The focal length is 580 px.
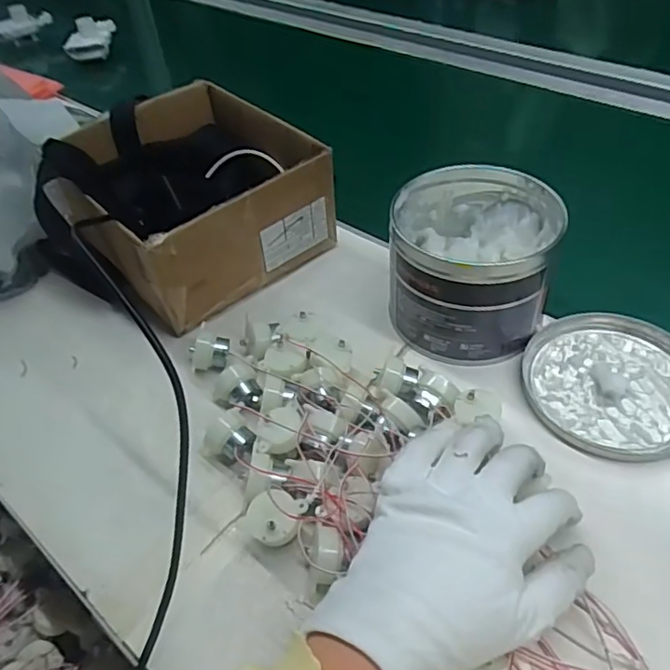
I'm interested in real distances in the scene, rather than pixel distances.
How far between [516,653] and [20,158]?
508 mm

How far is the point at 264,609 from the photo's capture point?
34.3 cm

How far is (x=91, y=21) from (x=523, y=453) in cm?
99.8

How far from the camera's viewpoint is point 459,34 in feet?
3.109

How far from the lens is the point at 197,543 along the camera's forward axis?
37.5cm

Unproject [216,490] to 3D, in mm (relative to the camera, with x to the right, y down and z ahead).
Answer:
(-82, 107, 402)

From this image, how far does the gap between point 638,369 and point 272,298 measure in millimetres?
306

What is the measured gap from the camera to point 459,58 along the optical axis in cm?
89.3

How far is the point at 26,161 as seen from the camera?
0.490m

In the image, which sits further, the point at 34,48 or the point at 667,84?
the point at 34,48

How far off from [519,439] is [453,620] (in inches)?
6.81

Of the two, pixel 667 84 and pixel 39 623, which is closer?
pixel 39 623

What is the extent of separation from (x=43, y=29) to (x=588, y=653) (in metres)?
1.236

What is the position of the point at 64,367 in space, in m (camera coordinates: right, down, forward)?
(-0.228, 0.027, 0.492)

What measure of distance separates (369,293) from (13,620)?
385 millimetres

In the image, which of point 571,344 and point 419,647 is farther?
point 571,344

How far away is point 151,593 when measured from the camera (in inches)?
14.15

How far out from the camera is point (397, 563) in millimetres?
280

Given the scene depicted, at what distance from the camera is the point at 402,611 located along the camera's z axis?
263 millimetres

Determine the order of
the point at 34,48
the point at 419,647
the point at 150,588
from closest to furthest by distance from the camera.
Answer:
the point at 419,647 → the point at 150,588 → the point at 34,48

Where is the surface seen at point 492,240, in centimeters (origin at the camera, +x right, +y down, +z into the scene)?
(13.4, -8.1, 49.9)

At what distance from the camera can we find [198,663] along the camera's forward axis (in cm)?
32.3

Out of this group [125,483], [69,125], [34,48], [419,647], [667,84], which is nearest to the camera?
[419,647]
